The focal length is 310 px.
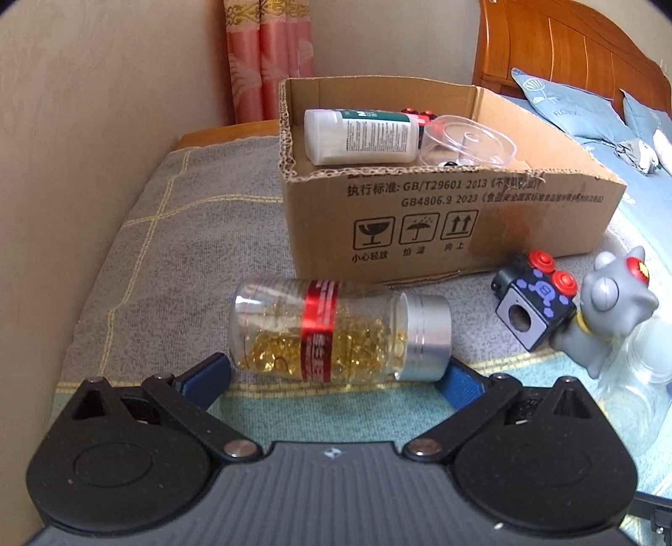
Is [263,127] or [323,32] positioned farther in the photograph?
[323,32]

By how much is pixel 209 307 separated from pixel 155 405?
10.1cm

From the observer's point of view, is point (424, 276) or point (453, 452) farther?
point (424, 276)

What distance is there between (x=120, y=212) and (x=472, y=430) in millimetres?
307

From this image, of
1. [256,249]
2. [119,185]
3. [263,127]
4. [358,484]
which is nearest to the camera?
[358,484]

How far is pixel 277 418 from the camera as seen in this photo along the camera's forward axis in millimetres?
135

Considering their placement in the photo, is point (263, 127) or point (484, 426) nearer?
point (484, 426)

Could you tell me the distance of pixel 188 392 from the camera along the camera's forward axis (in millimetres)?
99

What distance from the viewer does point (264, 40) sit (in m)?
0.483

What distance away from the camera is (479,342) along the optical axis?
160 millimetres

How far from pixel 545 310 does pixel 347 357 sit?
0.110 m

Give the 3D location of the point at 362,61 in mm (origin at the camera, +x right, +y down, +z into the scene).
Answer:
(124, -921, 1070)

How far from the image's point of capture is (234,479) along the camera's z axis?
0.047 metres

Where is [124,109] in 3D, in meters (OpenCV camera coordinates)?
(-0.208, -0.171, 0.225)

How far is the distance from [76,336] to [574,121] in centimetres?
136.3

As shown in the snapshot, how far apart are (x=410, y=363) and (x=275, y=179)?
20.1 centimetres

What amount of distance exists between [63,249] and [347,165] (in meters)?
0.223

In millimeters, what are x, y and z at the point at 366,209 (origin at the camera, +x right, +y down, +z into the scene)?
(15, -32, 138)

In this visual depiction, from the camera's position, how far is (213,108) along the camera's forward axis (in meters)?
0.516

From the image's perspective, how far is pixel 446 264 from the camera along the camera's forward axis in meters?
0.178

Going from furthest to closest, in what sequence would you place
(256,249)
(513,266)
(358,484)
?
(256,249) > (513,266) > (358,484)

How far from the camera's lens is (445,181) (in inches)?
5.19

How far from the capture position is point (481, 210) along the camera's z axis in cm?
14.9
